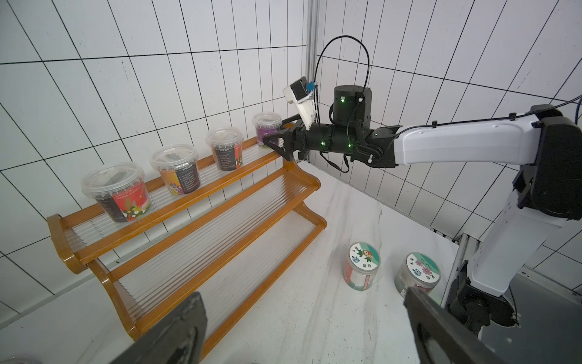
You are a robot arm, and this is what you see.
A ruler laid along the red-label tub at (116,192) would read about 8.1 centimetres.
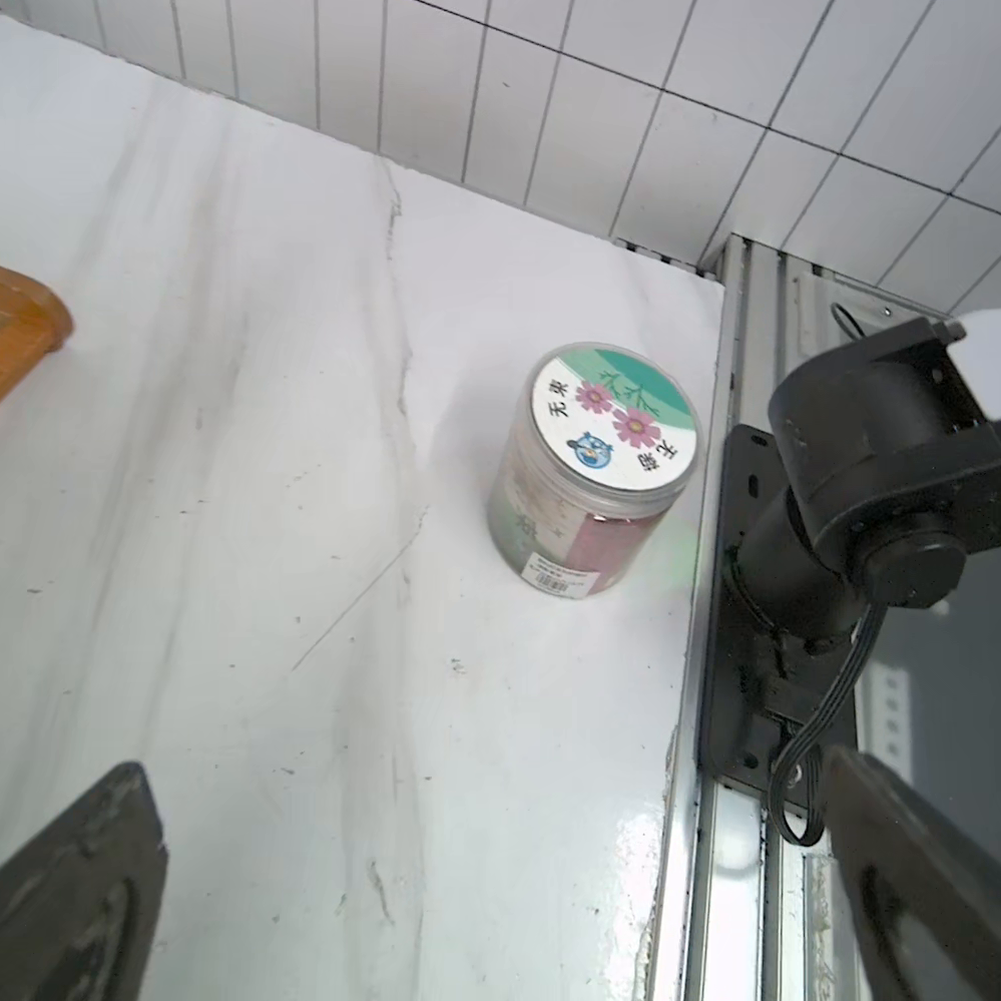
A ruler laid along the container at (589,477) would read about 11.2 centimetres.
